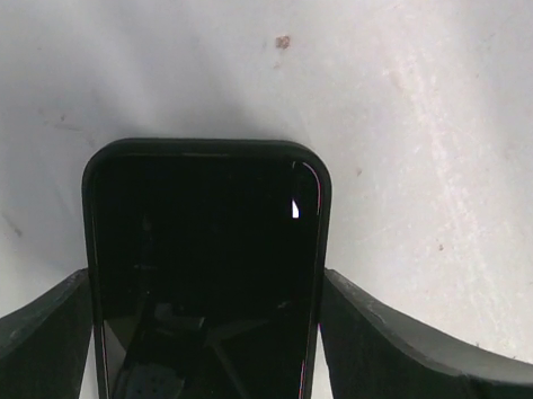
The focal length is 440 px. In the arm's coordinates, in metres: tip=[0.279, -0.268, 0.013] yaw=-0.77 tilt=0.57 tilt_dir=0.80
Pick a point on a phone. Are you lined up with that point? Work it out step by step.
Phone: at (206, 231)
Going straight down, the gripper lands at: (206, 271)
Offset right in the picture: about 0.000 m
Offset up in the picture: about 0.016 m
Picture right, in the arm's axes = (cos(yaw), sin(yaw)) = (cos(-0.77), sin(-0.77)) = (0.718, -0.696)
Picture up, in the arm's axes = (-sin(yaw), cos(yaw)) = (0.696, 0.718)
Move = offset right * picture right + offset up * picture up = 0.000 * (0.718, -0.696) + 0.016 * (0.696, 0.718) = (0.011, 0.011) m
Goal = tip + move = (0.279, -0.268) + (0.011, 0.011) = (0.290, -0.257) m
Length of the move = sqrt(0.011^2 + 0.011^2) = 0.016 m
Lined up (within 0.02 m)? 0.016 < 0.02, so yes
